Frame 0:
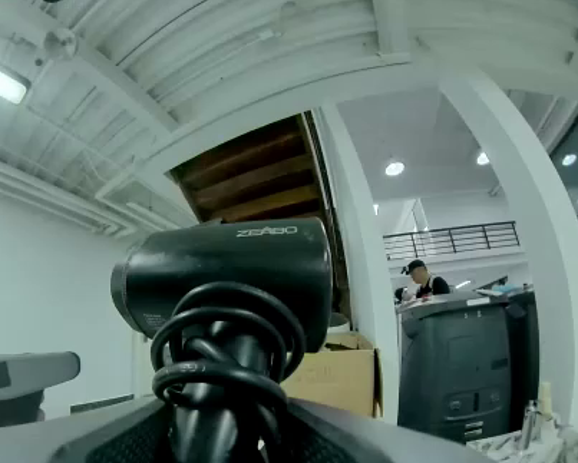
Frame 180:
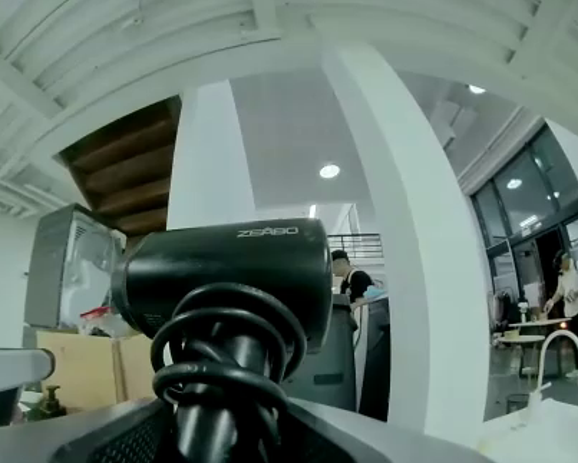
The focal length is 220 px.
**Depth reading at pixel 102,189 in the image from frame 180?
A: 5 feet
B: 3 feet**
A

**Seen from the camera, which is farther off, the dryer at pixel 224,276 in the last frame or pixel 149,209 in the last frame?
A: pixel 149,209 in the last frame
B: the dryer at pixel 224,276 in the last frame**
A

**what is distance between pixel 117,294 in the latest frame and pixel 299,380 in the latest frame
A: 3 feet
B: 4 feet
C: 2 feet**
A

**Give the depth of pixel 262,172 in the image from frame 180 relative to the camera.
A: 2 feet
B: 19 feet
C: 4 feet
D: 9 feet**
B

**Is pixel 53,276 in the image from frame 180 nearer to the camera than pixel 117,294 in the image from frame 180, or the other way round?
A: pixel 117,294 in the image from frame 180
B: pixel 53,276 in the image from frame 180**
A

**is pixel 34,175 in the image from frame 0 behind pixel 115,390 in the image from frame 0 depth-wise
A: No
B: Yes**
A

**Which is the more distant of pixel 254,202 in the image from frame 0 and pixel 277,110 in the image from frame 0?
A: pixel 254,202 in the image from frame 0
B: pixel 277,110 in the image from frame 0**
A

